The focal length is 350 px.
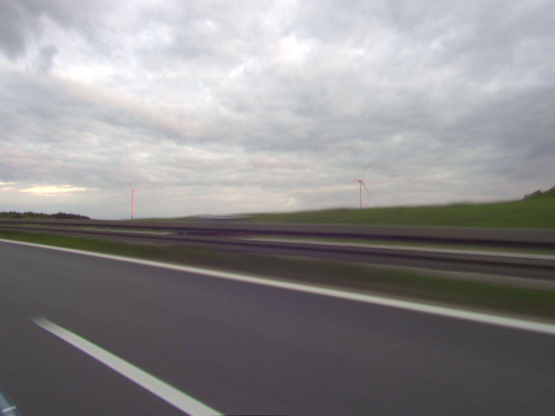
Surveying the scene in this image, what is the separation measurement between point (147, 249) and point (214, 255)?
402 cm

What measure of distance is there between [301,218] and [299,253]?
22110mm

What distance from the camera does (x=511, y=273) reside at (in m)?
5.42

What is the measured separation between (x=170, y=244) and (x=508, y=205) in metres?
21.6

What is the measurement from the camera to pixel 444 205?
86.6 feet

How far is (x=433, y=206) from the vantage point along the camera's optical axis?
26.1m

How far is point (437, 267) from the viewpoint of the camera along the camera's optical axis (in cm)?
602

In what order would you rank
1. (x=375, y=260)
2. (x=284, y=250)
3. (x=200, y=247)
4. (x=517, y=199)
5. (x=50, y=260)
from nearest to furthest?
(x=375, y=260)
(x=284, y=250)
(x=200, y=247)
(x=50, y=260)
(x=517, y=199)

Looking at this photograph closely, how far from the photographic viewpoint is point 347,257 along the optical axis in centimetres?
698

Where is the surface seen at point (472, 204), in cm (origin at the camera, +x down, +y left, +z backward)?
(-22, -1352, -2501)

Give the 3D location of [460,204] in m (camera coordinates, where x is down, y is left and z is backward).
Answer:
(-0.22, -12.85, -25.28)

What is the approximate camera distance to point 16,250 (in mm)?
13505

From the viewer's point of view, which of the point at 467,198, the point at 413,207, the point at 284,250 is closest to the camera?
the point at 284,250

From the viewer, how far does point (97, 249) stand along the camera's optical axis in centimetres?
1287

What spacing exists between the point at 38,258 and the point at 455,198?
83.8 ft

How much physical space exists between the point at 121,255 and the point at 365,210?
72.1ft

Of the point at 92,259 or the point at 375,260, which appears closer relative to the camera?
the point at 375,260

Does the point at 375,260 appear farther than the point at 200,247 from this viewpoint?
No

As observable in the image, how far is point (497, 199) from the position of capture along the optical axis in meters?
24.4

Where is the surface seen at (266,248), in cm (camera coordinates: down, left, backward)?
(96, 28, -834)

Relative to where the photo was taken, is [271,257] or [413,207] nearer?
[271,257]

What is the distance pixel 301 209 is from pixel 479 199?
14.9 m

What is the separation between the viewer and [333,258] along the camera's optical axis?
7.19 metres
